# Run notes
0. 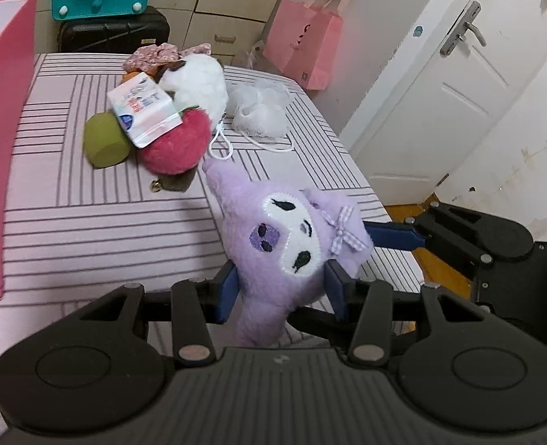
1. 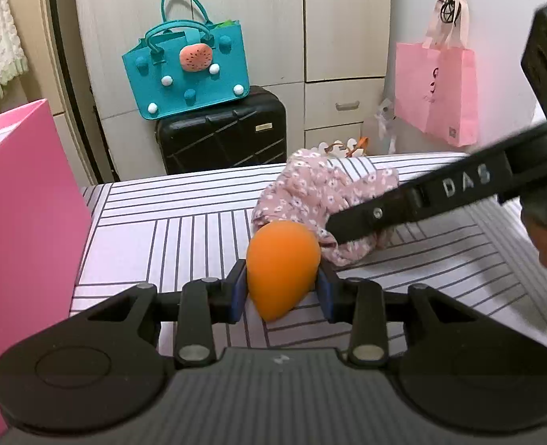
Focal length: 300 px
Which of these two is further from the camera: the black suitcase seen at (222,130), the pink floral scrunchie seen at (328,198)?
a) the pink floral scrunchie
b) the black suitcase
b)
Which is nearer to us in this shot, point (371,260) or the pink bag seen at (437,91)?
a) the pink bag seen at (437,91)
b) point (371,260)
b)
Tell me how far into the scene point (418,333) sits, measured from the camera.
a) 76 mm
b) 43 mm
a)
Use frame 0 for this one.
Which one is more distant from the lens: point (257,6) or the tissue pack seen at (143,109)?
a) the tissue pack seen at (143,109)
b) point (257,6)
b)
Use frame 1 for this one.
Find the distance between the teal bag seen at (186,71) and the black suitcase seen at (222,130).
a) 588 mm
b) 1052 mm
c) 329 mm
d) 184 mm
d)
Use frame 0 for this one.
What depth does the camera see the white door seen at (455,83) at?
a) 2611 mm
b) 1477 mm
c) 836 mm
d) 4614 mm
c)
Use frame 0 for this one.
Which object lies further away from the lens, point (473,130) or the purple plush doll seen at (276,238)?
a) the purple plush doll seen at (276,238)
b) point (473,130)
b)
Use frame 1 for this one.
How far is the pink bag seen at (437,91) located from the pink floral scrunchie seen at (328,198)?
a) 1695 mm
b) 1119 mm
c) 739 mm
c)
